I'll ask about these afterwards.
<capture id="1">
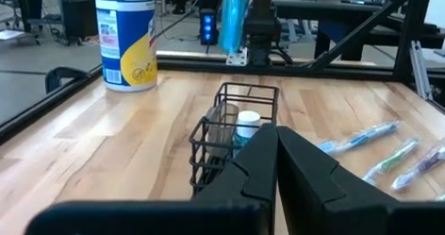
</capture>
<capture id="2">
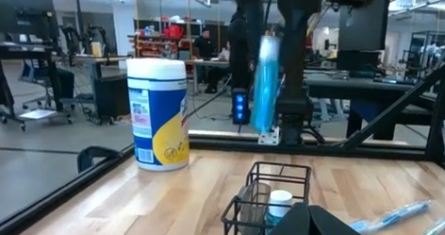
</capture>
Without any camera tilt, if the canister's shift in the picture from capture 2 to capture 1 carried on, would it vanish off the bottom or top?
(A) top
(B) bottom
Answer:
(A)
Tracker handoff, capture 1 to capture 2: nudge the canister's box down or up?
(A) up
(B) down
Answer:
(B)
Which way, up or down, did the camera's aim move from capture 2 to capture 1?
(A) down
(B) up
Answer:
(A)
